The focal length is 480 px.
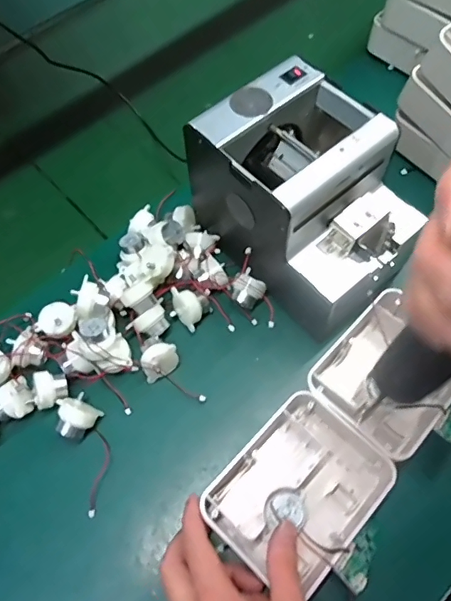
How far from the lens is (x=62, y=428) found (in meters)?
0.397

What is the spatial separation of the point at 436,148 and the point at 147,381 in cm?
37.9

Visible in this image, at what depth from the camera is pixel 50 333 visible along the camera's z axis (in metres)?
0.439

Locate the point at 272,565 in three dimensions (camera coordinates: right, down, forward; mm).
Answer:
(31, 179, 321)

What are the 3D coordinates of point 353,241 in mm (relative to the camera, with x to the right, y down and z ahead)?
(103, -47, 384)

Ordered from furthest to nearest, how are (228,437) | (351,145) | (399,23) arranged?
(399,23) → (228,437) → (351,145)

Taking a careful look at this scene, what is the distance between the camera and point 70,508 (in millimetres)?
389

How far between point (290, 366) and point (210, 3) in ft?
2.788

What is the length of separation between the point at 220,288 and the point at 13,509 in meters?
0.259

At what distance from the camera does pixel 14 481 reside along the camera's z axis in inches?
15.73

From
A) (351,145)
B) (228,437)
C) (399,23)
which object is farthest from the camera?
(399,23)

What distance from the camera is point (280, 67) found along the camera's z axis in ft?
1.345

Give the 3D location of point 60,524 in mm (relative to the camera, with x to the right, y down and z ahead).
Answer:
(-133, 181, 384)

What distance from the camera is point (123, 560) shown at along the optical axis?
1.236ft

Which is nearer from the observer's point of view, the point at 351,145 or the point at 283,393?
the point at 351,145

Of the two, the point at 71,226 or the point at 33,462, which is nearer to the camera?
the point at 33,462

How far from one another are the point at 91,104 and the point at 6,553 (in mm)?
499

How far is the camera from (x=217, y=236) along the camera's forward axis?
1.560 feet

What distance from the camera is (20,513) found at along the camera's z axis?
1.282 ft

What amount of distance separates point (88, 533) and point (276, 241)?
0.280m

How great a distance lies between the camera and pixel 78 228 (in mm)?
624

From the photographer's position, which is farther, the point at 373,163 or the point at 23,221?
the point at 23,221

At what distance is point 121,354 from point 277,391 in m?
0.144
